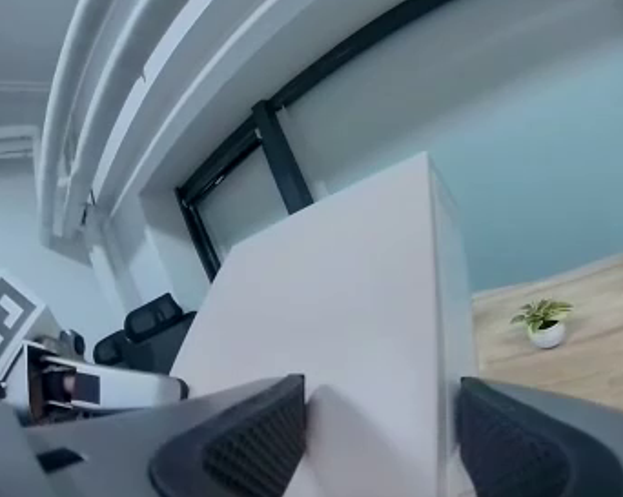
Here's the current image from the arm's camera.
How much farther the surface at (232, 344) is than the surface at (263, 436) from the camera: 8 cm.
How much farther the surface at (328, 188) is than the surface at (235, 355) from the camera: 110 cm.
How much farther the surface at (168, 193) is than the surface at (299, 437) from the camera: 169 cm.
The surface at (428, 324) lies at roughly 9 cm from the camera.
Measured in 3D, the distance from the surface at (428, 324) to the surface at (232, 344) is 11 cm.
